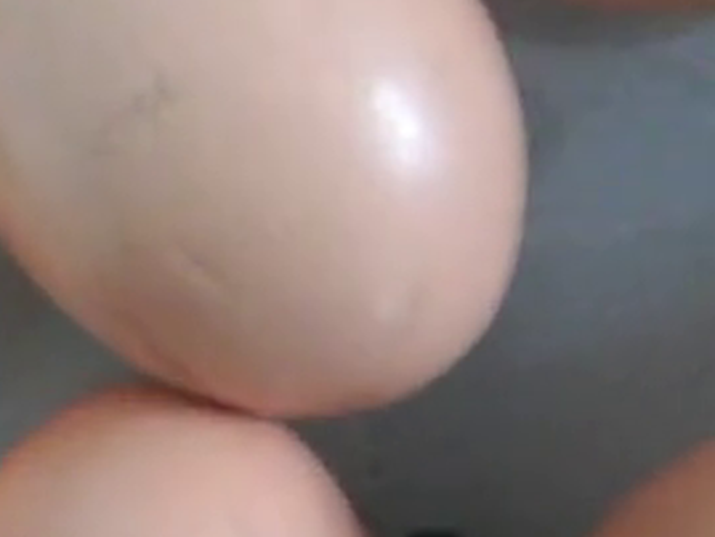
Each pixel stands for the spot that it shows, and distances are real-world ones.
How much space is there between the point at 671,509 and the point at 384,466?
46mm

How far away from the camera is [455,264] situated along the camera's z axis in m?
0.099

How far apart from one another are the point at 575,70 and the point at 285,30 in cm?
5.6

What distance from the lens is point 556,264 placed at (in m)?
0.141

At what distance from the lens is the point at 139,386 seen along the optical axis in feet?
0.363

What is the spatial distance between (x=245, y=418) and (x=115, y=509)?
0.050 ft

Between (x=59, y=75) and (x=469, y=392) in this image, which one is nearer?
(x=59, y=75)

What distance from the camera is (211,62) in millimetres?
91

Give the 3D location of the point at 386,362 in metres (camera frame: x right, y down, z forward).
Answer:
(0.002, 0.007, 0.100)

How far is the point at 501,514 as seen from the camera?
0.143m

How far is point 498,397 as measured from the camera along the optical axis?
0.142m

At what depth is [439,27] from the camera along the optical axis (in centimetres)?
9.9

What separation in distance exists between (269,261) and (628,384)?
6.0cm

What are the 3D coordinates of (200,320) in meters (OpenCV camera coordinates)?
(-0.012, 0.004, 0.096)

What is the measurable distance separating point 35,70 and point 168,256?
17 mm

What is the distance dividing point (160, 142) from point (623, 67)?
0.212 ft

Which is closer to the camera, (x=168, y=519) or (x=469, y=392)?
(x=168, y=519)

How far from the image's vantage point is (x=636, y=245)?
0.462 ft

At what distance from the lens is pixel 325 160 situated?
92mm

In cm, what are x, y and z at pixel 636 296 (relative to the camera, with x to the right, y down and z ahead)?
(2.8, 0.3, 14.1)
